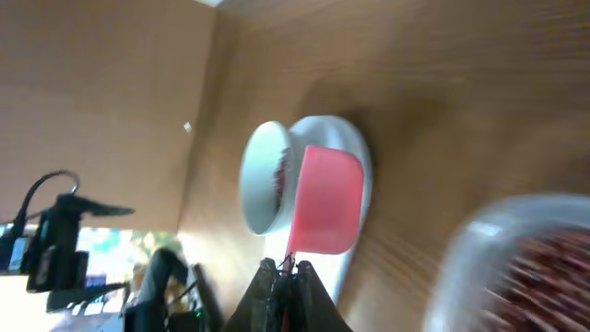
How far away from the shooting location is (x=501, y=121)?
0.663ft

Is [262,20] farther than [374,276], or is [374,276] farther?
[262,20]

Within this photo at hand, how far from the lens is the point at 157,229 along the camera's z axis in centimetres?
110.1

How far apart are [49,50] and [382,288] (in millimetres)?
1068

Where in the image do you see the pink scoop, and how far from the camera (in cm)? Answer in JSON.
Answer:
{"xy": [322, 199], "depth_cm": 11.7}

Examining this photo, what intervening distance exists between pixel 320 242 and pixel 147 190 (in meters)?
1.076

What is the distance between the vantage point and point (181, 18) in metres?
0.971

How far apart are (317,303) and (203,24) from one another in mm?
1110

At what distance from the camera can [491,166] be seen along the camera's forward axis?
20.4 cm

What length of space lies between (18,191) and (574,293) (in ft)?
3.995

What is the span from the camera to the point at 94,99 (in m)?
0.922

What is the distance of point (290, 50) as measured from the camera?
0.492m

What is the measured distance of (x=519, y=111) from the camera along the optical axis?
0.193 meters

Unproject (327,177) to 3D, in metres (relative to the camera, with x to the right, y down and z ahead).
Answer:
(0.014, 0.005, 0.120)

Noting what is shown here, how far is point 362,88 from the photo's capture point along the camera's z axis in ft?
1.078

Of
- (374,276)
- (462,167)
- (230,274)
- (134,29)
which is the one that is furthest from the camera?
(134,29)

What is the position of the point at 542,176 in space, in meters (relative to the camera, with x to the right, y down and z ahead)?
(0.151, 0.007, 0.178)

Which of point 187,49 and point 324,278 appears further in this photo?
point 187,49
